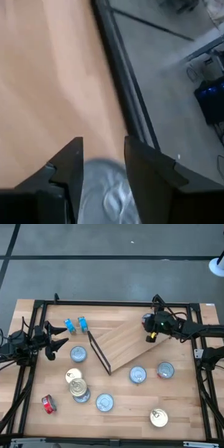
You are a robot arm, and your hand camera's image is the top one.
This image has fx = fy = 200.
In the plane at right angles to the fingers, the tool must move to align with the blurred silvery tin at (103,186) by 1.0 centimeters right and 8.9 centimeters down.
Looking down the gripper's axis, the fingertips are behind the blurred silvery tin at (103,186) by 7.0 centimeters.
